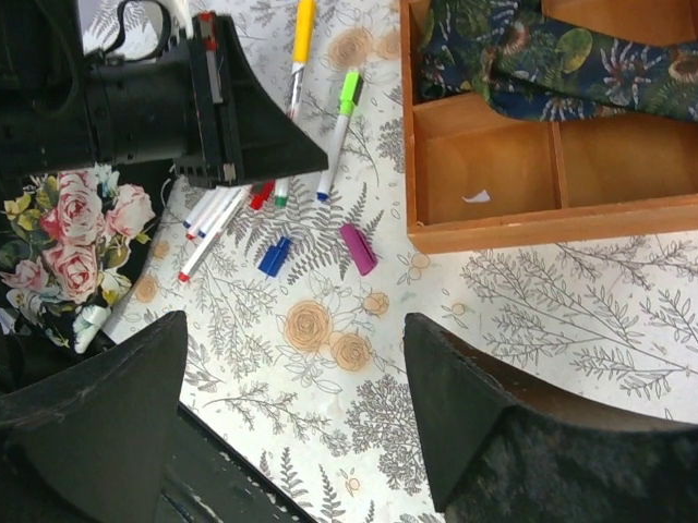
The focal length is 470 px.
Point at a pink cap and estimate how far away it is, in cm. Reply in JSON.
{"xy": [358, 248], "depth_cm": 35.0}
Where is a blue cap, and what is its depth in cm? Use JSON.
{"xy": [274, 256], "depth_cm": 37.9}
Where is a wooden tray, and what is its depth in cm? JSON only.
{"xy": [573, 216], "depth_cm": 25.5}
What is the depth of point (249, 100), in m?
0.299
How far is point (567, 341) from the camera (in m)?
0.286
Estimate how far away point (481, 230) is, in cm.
27.8
